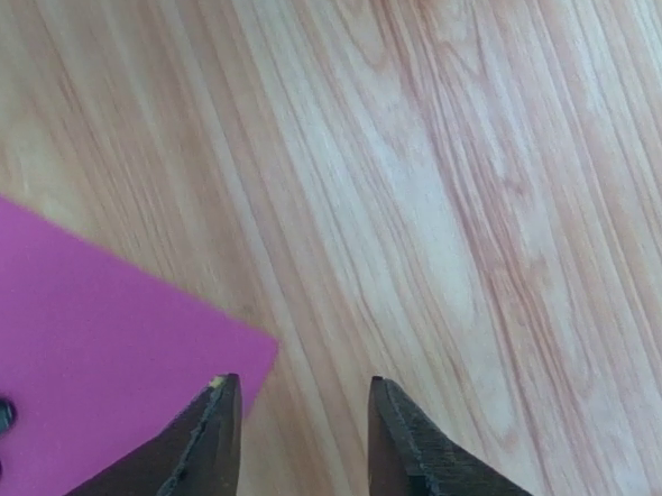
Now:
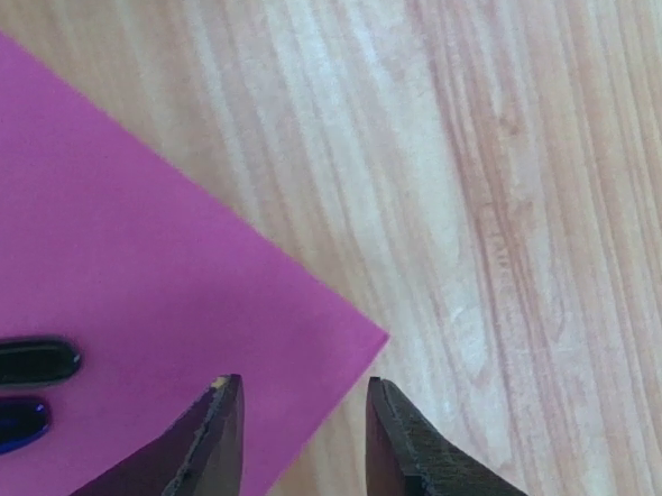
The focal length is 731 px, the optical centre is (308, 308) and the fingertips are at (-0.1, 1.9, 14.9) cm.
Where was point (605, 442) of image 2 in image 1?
out of view
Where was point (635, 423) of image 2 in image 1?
out of view
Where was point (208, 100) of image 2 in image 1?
[226, 190]
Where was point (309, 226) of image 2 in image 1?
[325, 297]
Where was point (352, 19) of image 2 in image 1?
[352, 103]
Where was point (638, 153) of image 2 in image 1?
[655, 200]
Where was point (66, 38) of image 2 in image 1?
[104, 148]
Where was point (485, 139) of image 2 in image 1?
[490, 201]
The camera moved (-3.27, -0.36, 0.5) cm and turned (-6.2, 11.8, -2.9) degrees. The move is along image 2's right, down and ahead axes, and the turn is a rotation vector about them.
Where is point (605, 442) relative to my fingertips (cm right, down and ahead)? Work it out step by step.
In image 1: out of view, so can't triangulate
Depth by eye ≈ 18.4 cm
Right of the camera = (x - centre x) × depth / focal length = (605 - 308) × 18.4 / 731 = 7.5 cm
Down from the camera = (y - centre y) × depth / focal length = (442 - 308) × 18.4 / 731 = 3.4 cm
Offset = (right, down, depth) - fingertips = (7.5, 3.4, 18.4) - (-0.1, 1.9, 14.9) = (7.6, 1.5, 3.5) cm
Between the fingers? no
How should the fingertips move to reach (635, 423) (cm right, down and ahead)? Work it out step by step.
In image 1: out of view, so can't triangulate
Depth by eye ≈ 18.3 cm
Right of the camera = (x - centre x) × depth / focal length = (635 - 308) × 18.3 / 731 = 8.2 cm
Down from the camera = (y - centre y) × depth / focal length = (423 - 308) × 18.3 / 731 = 2.9 cm
Offset = (right, down, depth) - fingertips = (8.2, 2.9, 18.3) - (-0.1, 1.9, 14.9) = (8.3, 1.0, 3.4) cm
Between the fingers? no
